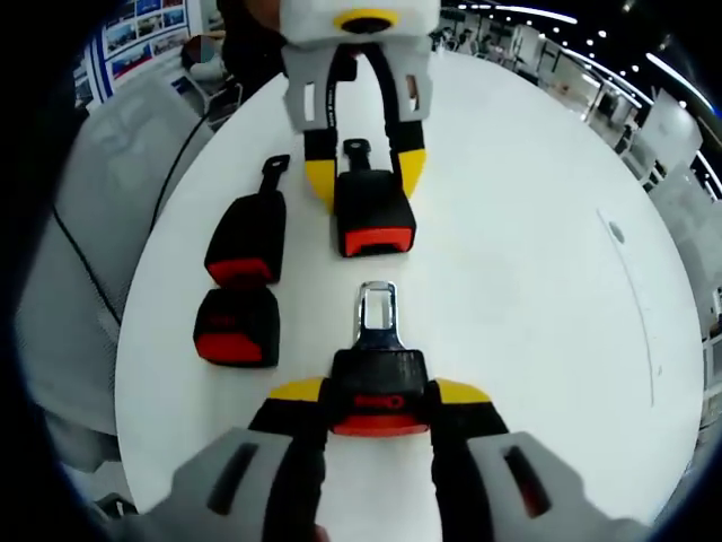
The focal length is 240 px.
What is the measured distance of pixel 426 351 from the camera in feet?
0.447

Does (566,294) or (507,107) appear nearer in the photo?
(566,294)

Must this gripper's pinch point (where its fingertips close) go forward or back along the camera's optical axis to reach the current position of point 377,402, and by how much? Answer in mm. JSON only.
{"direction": "back", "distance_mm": 26}

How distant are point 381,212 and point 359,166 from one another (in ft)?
0.273

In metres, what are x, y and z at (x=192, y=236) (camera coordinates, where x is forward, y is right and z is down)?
(0.176, -0.165, -0.037)

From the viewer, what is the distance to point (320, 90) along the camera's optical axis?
113 millimetres

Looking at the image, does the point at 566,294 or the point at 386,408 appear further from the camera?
the point at 566,294

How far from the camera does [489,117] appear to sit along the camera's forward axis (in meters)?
0.309

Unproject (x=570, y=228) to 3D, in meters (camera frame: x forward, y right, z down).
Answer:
(0.192, 0.225, -0.053)

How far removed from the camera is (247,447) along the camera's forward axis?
0.166ft

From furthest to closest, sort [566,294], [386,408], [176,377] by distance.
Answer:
[566,294], [176,377], [386,408]

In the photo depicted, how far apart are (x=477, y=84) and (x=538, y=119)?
0.665 feet

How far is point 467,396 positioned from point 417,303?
76mm

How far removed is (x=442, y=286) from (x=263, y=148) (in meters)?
0.254

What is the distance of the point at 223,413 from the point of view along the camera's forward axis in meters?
0.112

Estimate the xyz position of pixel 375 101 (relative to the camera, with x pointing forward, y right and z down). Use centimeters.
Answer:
(30.9, 1.0, -28.2)

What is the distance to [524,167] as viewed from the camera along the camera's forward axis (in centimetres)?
23.8

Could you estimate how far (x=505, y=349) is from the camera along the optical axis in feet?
0.445

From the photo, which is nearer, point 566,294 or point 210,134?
point 566,294

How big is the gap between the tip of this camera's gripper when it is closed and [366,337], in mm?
29

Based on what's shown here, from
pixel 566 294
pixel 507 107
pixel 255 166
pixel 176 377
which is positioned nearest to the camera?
pixel 176 377

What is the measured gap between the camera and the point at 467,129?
27.3cm

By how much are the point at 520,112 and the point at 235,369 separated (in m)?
0.657

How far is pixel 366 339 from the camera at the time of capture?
0.435 ft

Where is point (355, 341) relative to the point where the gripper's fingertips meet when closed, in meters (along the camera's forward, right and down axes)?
(0.013, -0.012, -0.023)

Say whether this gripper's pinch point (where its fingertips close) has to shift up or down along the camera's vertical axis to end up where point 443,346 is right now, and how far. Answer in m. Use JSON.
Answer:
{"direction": "up", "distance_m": 0.019}

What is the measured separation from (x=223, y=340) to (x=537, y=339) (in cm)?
20.3
